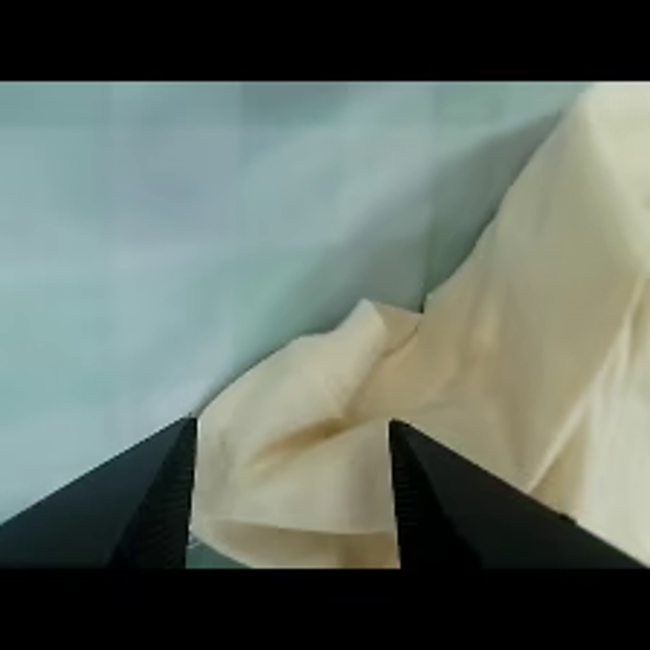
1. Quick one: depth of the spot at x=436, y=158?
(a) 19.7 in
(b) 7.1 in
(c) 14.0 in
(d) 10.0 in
d
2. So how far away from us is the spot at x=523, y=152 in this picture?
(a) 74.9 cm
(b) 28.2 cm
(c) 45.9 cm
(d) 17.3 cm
b
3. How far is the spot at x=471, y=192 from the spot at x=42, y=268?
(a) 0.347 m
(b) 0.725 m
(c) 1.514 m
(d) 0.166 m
d
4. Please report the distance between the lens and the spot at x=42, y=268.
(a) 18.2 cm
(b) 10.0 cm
a
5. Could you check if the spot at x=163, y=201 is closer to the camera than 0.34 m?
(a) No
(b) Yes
b
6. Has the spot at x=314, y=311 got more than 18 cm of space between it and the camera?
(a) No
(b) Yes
b
